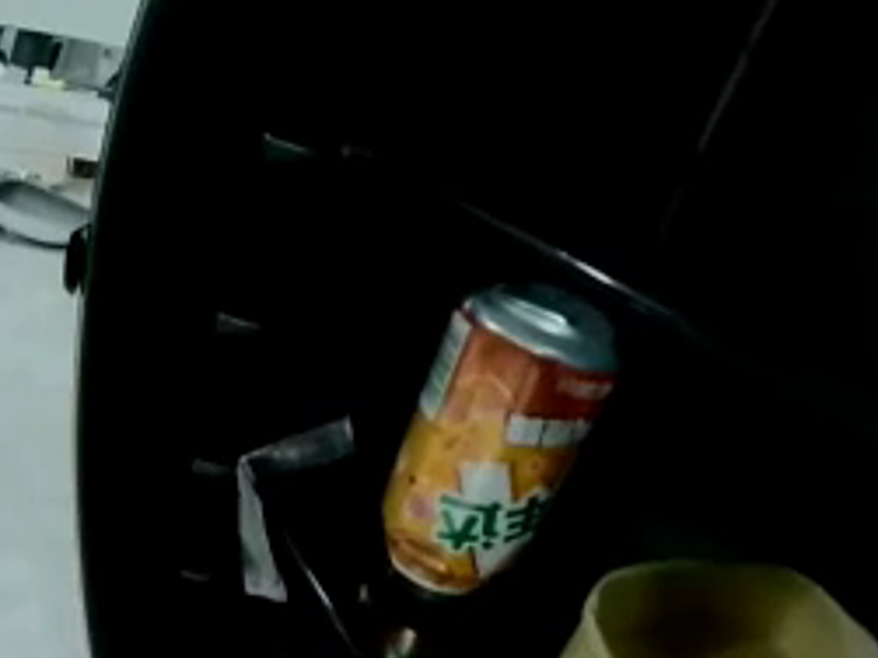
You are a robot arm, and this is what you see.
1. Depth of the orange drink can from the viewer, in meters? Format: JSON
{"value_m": 0.171}
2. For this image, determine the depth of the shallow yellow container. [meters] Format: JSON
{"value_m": 0.226}
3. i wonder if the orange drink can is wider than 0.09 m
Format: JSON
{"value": false}
